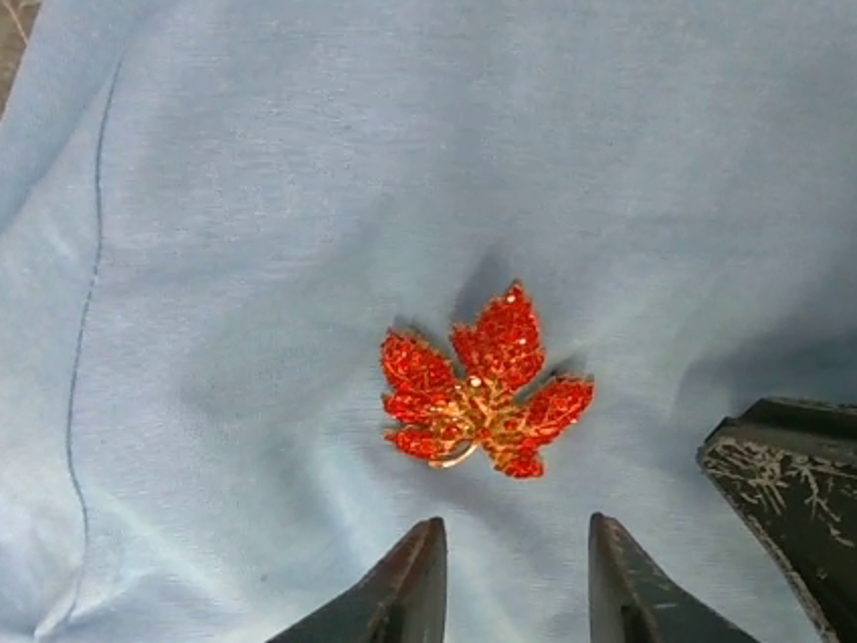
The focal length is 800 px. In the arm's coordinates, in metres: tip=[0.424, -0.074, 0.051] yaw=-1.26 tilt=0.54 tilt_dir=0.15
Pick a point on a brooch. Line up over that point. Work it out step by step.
Brooch: at (447, 411)
Spot straight below the gripper: (503, 472)
Error right in the picture: about -0.012 m
Error up in the picture: about 0.015 m
Picture right, in the arm's axes = (cos(yaw), sin(yaw)) = (cos(-1.26), sin(-1.26)) = (0.306, -0.952)
Picture up, in the arm's axes = (-sin(yaw), cos(yaw)) = (0.952, 0.306)
Move = error right * picture right + error up * picture up = -0.012 * (0.306, -0.952) + 0.015 * (0.952, 0.306) = (0.011, 0.016) m
New position = tip + move = (0.424, -0.074) + (0.011, 0.016) = (0.435, -0.058) m
Distance to move = sqrt(0.011^2 + 0.016^2) = 0.019 m
Lined up to begin with (within 0.02 m)? 0.019 < 0.02, so yes
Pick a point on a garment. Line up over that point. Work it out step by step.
Garment: at (763, 174)
Spot straight below the gripper: (503, 472)
Error right in the picture: about 0.053 m
Error up in the picture: about 0.064 m
Picture right, in the arm's axes = (cos(yaw), sin(yaw)) = (cos(-1.26), sin(-1.26)) = (0.306, -0.952)
Picture up, in the arm's axes = (-sin(yaw), cos(yaw)) = (0.952, 0.306)
Move = error right * picture right + error up * picture up = 0.053 * (0.306, -0.952) + 0.064 * (0.952, 0.306) = (0.077, -0.031) m
New position = tip + move = (0.424, -0.074) + (0.077, -0.031) = (0.501, -0.105) m
Distance to move = sqrt(0.077^2 + (-0.031)^2) = 0.083 m
Lined up to begin with (within 0.02 m)? 0.083 >= 0.02, so no
